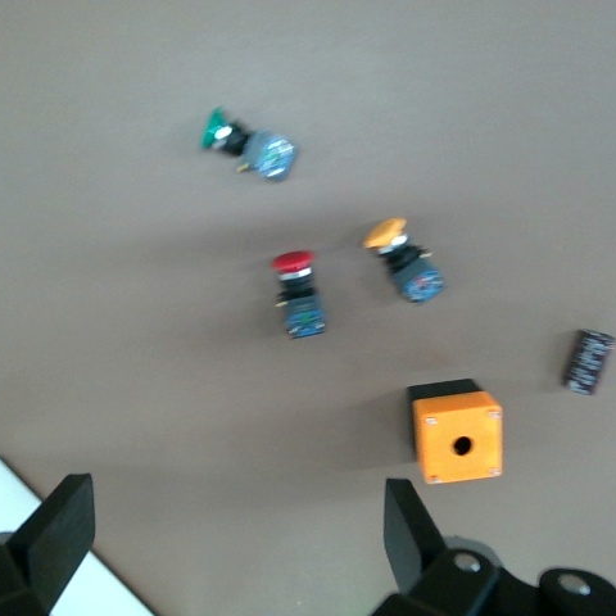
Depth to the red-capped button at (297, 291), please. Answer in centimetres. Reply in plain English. In camera coordinates, the red-capped button at (297, 291) has a depth of 47.1 centimetres.
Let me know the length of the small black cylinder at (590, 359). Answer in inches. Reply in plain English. Lengthwise, the small black cylinder at (590, 359) comes in at around 2.5 inches.
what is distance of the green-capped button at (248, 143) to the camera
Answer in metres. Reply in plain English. The green-capped button at (248, 143) appears at a camera distance of 0.429 metres.
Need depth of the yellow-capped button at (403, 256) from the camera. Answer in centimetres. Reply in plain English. From the viewpoint of this photo, the yellow-capped button at (403, 256) is 45.9 centimetres away.
